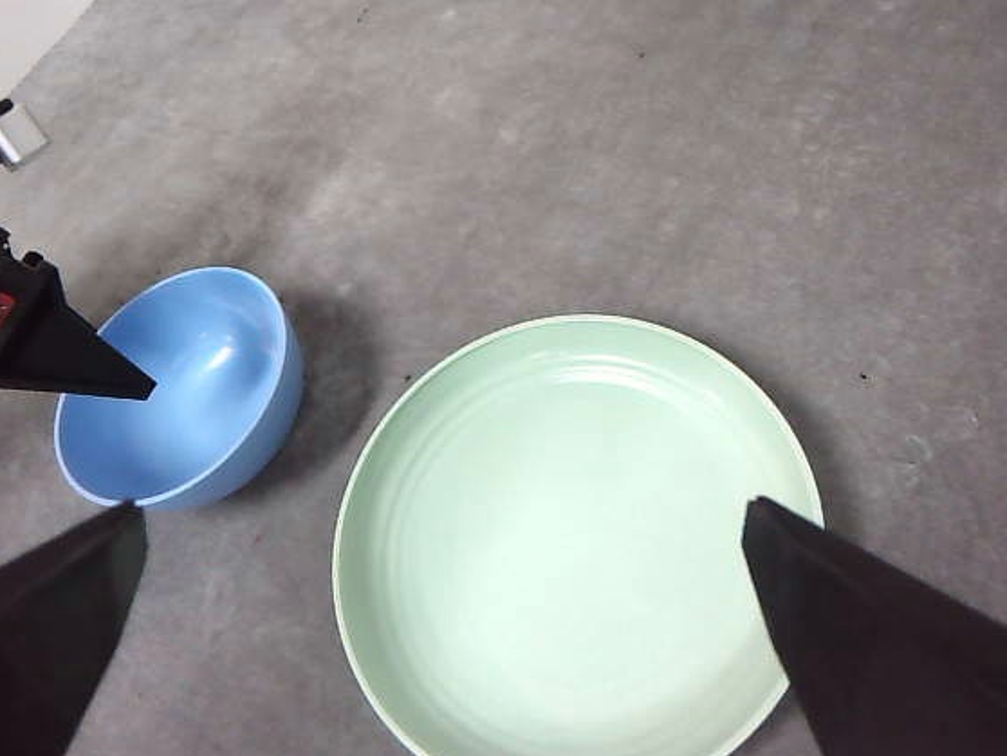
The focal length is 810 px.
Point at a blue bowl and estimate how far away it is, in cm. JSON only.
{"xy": [206, 332], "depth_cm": 46.9}
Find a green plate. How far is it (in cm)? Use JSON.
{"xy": [544, 594], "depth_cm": 33.8}
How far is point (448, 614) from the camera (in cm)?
34.6
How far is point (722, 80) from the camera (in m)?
0.448
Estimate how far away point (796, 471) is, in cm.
30.8
